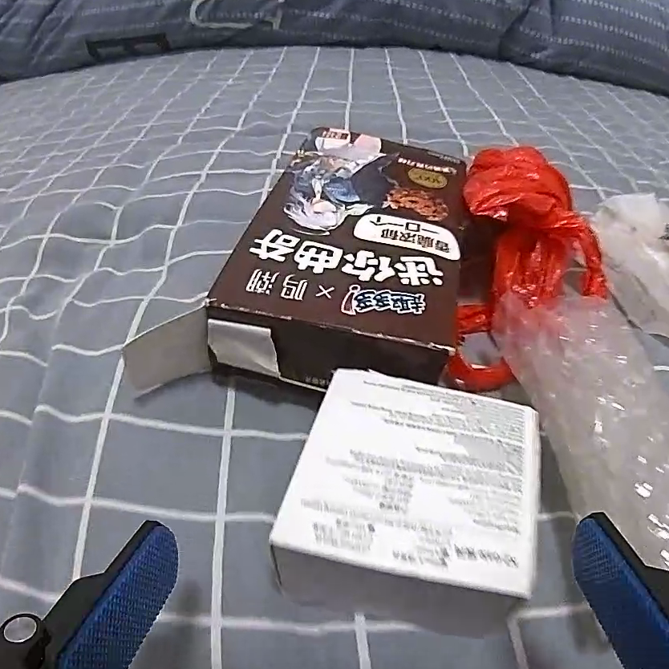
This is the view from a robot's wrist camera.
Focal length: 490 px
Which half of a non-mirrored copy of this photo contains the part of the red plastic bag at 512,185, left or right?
Right.
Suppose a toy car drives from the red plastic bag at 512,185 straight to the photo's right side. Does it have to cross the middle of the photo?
No.
